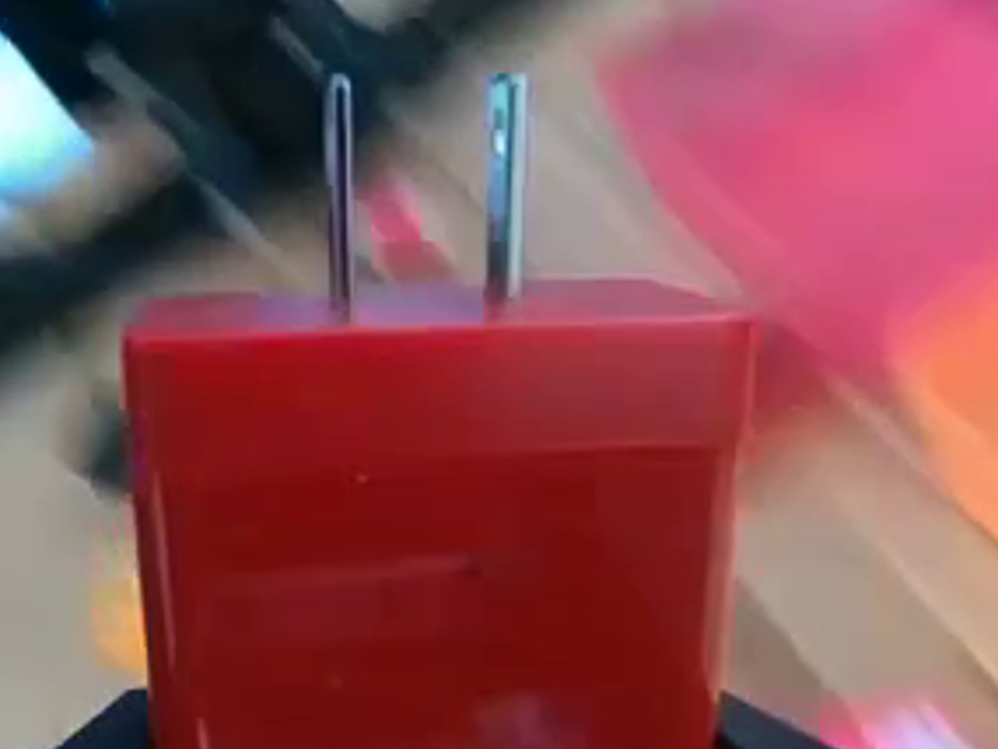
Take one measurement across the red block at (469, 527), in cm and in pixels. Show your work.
Real size ≈ 4.3 cm
Opposite edges: (139, 552), (729, 508)
Size in pixels = √((729 − 139)² + (552 − 508)²) = 592 px
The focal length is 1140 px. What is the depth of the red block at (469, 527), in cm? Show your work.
Depth = focal length × real size / size in pixels = 1140 × 4.3 / 592 = 8.3 cm
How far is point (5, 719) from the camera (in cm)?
53.7
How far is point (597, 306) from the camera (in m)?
0.084
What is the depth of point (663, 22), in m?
0.486
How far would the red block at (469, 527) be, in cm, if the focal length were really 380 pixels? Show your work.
Depth = focal length × real size / size in pixels = 380 × 4.3 / 592 = 2.8 cm
